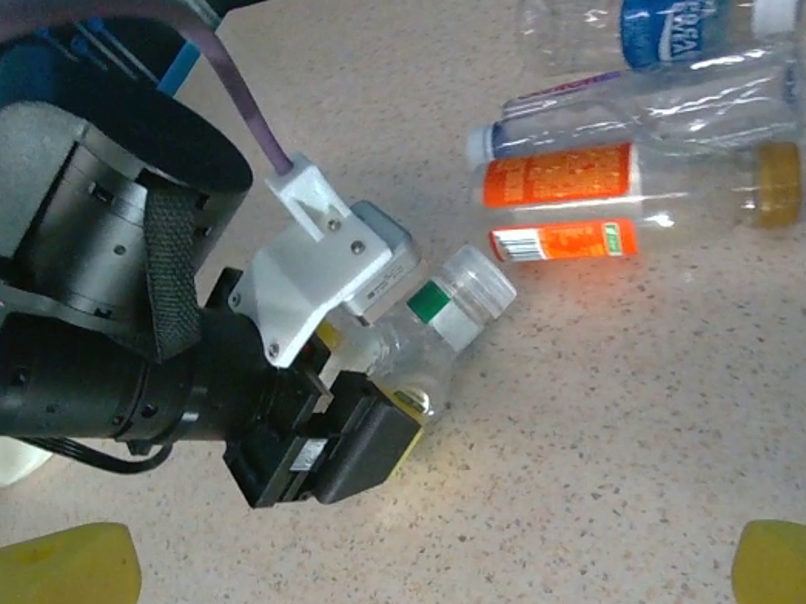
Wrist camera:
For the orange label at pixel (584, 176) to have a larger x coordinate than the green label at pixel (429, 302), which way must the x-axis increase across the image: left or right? Right
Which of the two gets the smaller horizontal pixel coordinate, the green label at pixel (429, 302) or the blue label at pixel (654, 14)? The green label
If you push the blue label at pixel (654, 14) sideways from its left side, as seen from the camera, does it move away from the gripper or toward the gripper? Away from the gripper
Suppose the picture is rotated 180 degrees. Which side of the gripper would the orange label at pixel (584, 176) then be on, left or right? Left
